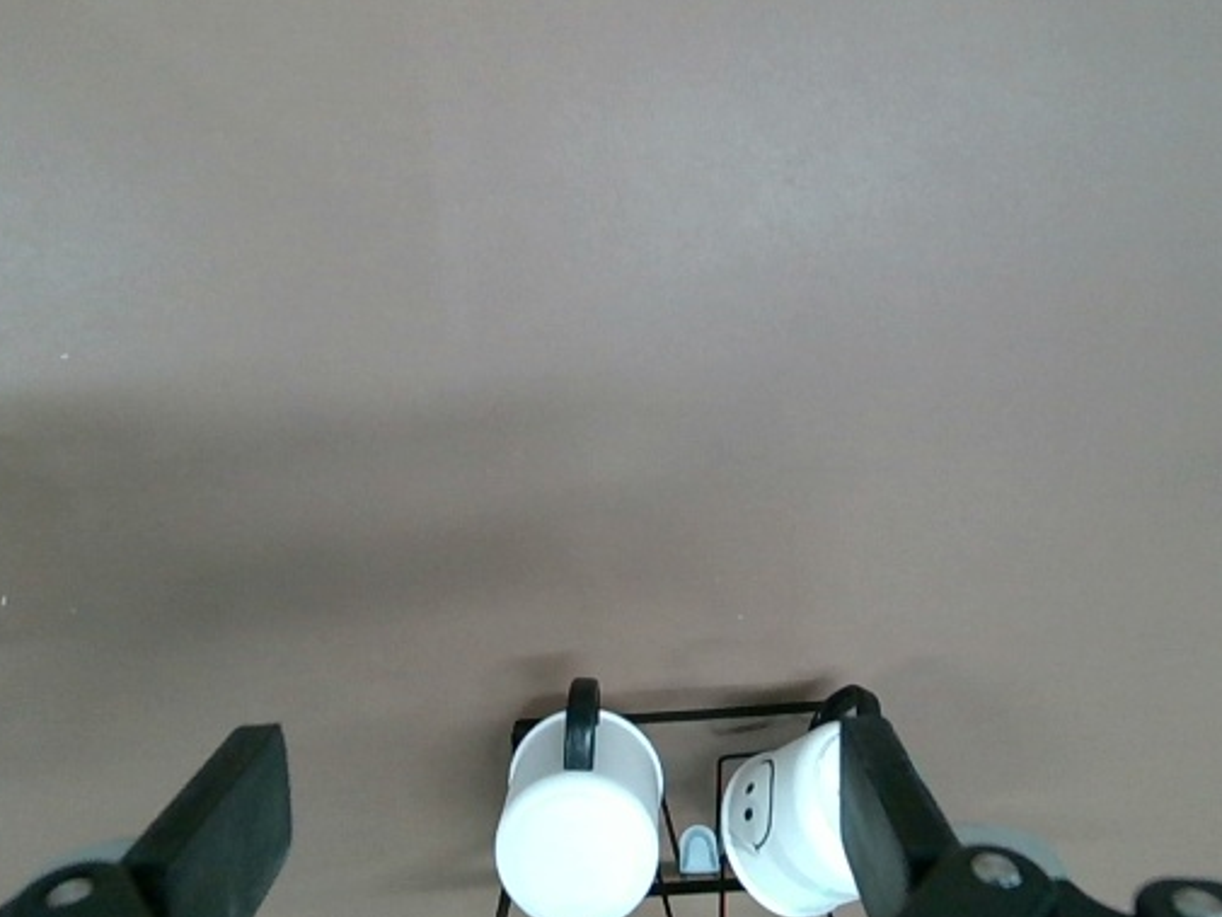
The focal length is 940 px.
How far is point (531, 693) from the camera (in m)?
0.639
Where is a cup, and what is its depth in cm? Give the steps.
Location: (577, 850)
Opposite edges: (507, 801), (659, 810)
Size in pixels = √((659 - 507)² + (810 - 801)²) = 152 px
True size ≈ 8.3 cm
Distance from the camera = focal length × true size / size in pixels = 940 × 8.3 / 152 = 51.3 cm
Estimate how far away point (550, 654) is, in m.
0.635
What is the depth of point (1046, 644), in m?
0.633
